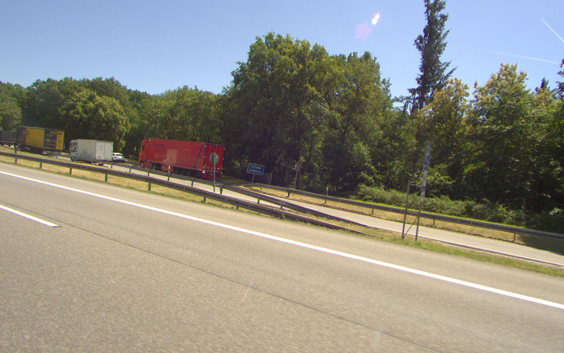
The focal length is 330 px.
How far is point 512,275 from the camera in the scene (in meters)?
7.65

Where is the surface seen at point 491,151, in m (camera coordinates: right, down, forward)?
(19.29, -2.18, 29.99)

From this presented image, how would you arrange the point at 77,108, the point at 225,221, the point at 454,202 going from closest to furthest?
the point at 225,221
the point at 454,202
the point at 77,108

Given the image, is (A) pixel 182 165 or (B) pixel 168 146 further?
(B) pixel 168 146

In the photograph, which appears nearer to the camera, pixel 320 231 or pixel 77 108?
pixel 320 231

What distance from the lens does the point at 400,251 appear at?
9111 mm

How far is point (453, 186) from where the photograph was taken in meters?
31.8

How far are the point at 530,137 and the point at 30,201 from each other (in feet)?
113

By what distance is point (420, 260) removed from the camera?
318 inches

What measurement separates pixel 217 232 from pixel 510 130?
3081cm

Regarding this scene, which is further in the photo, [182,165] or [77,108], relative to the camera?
[77,108]

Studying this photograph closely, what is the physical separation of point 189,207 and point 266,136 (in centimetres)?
3226

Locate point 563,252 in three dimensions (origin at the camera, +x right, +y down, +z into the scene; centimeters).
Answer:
(1289, 336, 1476)

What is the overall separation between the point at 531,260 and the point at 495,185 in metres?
21.7

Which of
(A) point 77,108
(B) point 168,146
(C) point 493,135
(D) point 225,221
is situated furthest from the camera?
(A) point 77,108

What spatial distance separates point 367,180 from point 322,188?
21.2ft

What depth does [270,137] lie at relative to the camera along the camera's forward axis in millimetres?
46987

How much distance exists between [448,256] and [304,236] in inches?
162

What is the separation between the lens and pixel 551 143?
28.0m

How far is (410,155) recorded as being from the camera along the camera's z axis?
39906 millimetres

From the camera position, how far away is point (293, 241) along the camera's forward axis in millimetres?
8704

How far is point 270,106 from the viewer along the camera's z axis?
135 ft

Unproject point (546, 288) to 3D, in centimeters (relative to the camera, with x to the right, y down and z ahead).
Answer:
(555, 225, 677)
